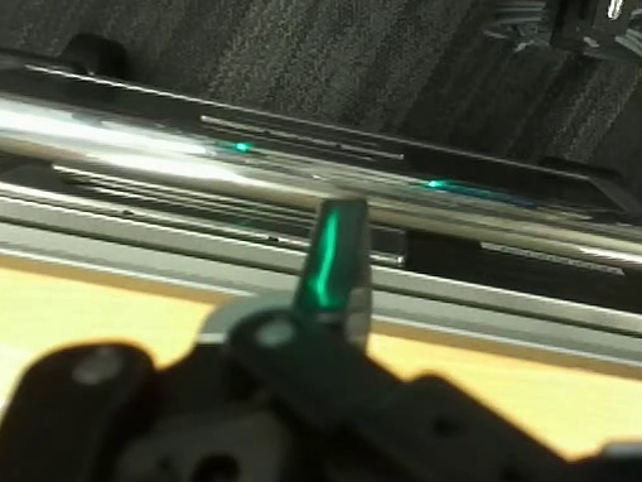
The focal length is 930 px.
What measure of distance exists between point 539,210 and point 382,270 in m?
0.08

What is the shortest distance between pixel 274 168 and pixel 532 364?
0.452ft

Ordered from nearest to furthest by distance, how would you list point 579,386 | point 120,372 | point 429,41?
point 120,372, point 579,386, point 429,41

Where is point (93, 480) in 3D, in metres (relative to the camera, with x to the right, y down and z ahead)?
(-0.021, 0.022, 0.093)

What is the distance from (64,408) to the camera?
0.10 meters

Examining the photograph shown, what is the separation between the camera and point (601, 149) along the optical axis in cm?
126.9

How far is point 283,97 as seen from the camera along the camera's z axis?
1305mm

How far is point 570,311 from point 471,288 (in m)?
0.05

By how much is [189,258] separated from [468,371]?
130mm

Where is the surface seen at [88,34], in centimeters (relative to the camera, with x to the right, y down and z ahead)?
(-30.4, -27.7, 129.9)

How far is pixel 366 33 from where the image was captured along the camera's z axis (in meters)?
1.27

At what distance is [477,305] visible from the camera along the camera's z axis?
421mm

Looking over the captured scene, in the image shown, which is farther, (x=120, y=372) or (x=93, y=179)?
(x=93, y=179)

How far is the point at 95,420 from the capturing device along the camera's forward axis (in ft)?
0.33

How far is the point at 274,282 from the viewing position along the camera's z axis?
41.2 cm

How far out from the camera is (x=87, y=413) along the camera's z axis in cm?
10.3

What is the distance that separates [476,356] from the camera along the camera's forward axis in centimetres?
39.0

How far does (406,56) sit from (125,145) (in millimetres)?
908

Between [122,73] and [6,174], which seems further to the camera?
[122,73]

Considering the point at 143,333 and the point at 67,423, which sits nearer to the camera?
the point at 67,423

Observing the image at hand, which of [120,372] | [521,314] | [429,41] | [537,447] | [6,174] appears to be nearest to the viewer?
[537,447]

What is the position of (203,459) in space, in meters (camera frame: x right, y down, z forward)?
(-0.014, 0.026, 0.117)
